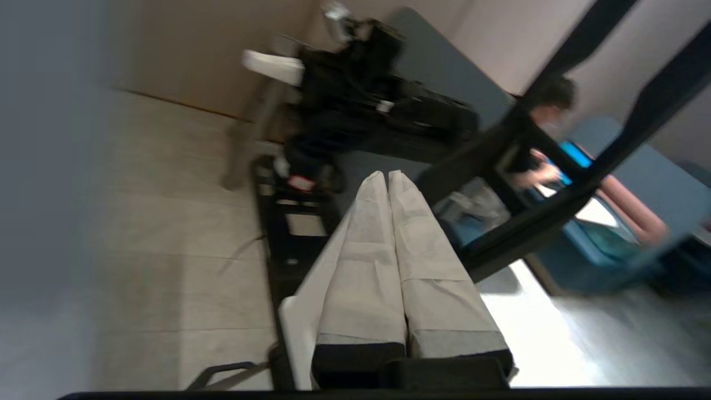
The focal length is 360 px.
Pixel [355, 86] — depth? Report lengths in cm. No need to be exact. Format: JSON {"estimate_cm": 59}
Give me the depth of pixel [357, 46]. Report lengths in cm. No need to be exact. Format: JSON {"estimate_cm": 56}
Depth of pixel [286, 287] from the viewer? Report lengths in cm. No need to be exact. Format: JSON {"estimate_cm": 54}
